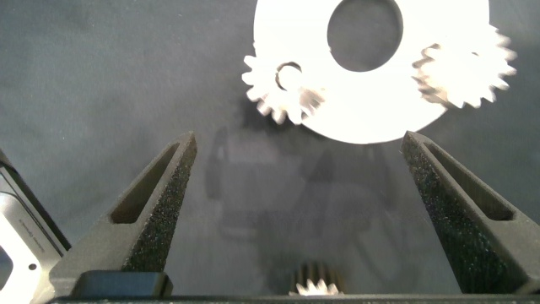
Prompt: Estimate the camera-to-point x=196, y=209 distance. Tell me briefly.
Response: Point x=196, y=209 has a depth from the camera of 20.6 centimeters.

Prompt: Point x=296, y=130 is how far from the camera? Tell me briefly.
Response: From the lens, point x=296, y=130 is about 18.8 centimeters away.

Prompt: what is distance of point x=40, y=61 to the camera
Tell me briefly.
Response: Seen from the camera, point x=40, y=61 lies at a depth of 19.7 centimeters.

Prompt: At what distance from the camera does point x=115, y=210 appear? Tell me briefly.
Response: In this image, the depth of point x=115, y=210 is roughly 8.1 centimeters.

